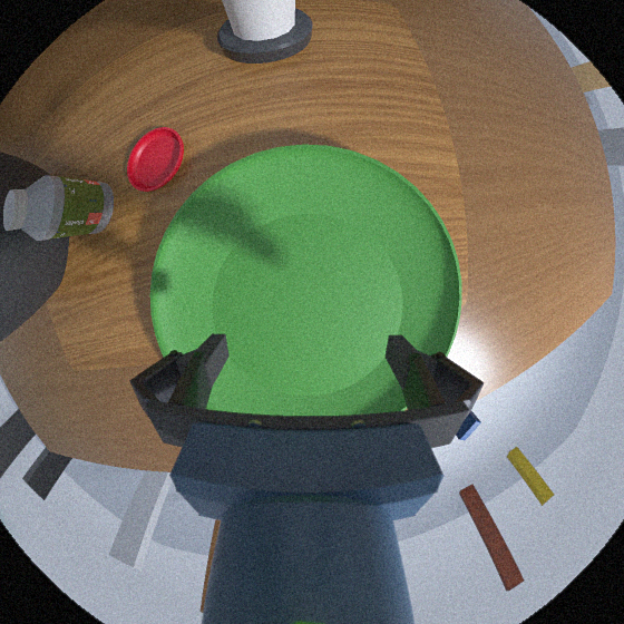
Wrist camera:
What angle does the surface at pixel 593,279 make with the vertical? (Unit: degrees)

90°

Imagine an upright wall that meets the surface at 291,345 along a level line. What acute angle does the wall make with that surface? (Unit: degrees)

90°

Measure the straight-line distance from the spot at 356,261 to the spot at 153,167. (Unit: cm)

20 centimeters

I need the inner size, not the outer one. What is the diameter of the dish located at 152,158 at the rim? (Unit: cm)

6 centimeters

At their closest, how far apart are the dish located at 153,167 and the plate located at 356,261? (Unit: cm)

4 centimeters

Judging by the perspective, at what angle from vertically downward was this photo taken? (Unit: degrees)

19°

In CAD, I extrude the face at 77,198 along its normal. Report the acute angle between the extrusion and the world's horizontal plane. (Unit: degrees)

0°

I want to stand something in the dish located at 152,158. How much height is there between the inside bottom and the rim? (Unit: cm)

1 centimeter

